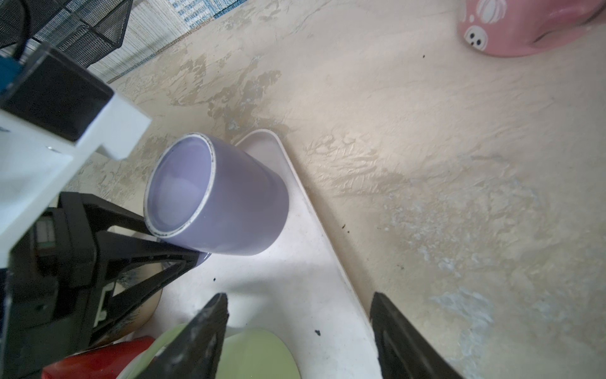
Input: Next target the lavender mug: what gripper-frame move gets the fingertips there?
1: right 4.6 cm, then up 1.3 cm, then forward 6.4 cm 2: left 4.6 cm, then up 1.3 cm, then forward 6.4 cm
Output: 2: left 4.6 cm, then up 1.3 cm, then forward 6.4 cm
